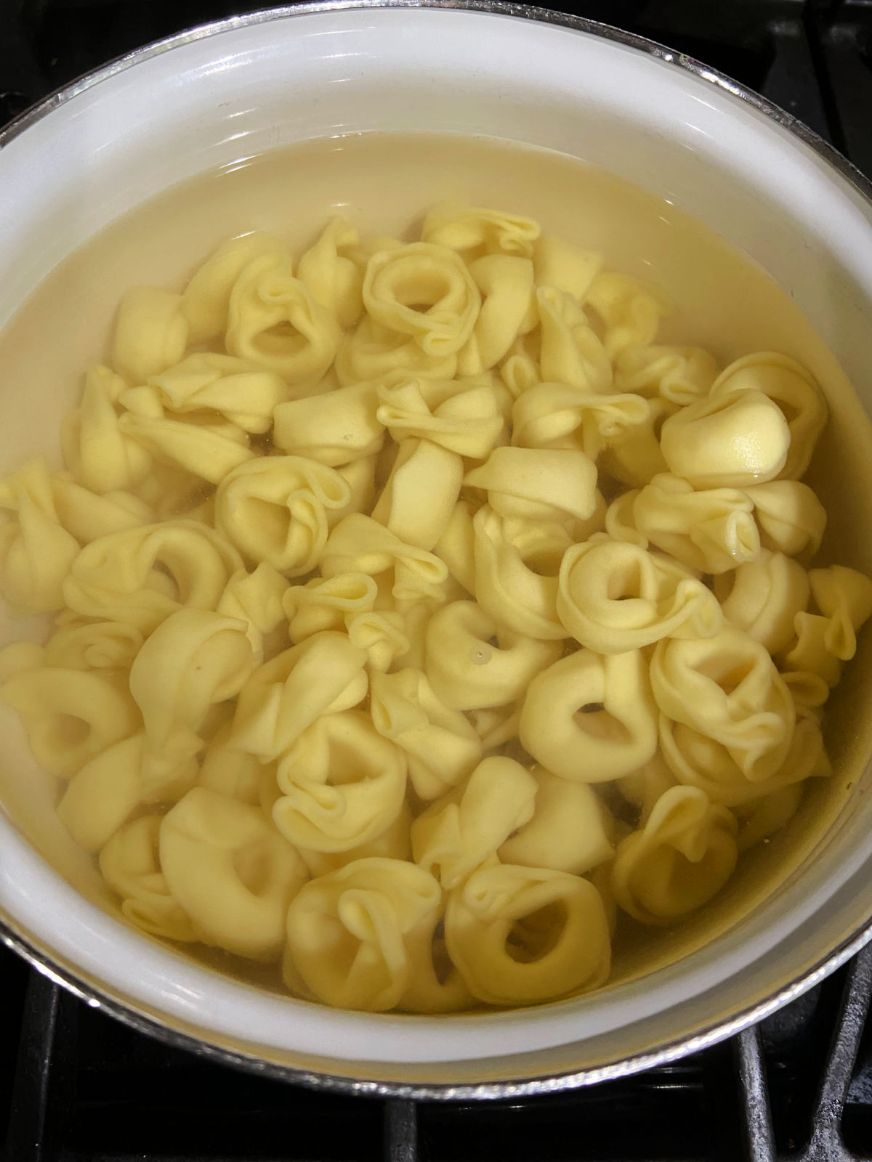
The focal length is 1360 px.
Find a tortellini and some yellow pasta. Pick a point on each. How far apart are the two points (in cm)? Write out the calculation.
Tortellini: pixel (229, 873), depth ~ 27.9 cm
Yellow pasta: pixel (591, 716), depth ~ 30.5 cm
Gap across the image ~ 8.2 cm
Depth gap = 30.5 - 27.9 = 2.6 cm
Total distance = sqrt(gap across the image**2 + depth gap**2) = sqrt(8.2**2 + 2.6**2) = 8.6 cm
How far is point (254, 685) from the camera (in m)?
0.295
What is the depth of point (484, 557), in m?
0.301
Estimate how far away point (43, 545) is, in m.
0.307
